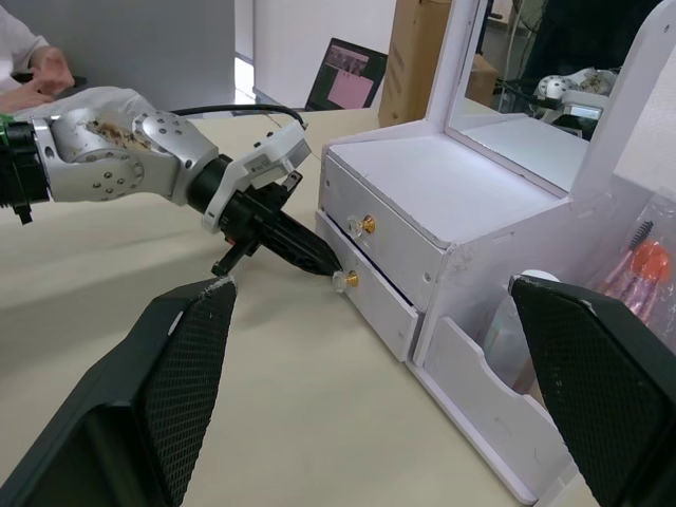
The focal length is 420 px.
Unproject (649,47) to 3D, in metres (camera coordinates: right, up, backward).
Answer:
(0.172, 0.113, -0.229)

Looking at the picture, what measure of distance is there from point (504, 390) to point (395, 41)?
56.5 centimetres

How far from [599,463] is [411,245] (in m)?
0.202

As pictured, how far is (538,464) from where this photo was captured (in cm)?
22.5

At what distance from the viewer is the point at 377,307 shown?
0.318 metres

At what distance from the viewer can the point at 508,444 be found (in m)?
0.240

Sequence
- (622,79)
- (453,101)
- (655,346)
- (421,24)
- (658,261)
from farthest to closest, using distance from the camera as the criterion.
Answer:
(421,24), (453,101), (658,261), (622,79), (655,346)

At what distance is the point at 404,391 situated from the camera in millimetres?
298

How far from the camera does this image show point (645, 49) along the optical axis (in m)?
0.228

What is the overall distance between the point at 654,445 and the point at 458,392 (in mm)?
220

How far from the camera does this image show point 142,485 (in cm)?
6.1

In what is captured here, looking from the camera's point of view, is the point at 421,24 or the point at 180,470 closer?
the point at 180,470

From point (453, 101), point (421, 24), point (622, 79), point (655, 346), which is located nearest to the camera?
point (655, 346)

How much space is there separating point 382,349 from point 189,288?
10.36 inches

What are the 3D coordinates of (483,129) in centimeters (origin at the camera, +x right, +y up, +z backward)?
(12.5, 10.5, -36.0)

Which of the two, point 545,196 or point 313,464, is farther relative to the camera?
point 545,196

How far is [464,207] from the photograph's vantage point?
27.8cm

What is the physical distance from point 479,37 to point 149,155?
0.892 ft

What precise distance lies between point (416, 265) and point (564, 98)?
0.160 metres

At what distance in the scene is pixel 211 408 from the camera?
3.37 inches

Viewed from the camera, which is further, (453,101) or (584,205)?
(453,101)

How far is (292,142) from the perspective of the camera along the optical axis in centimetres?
29.9

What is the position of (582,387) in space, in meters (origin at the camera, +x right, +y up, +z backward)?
(0.044, -0.025, -0.075)
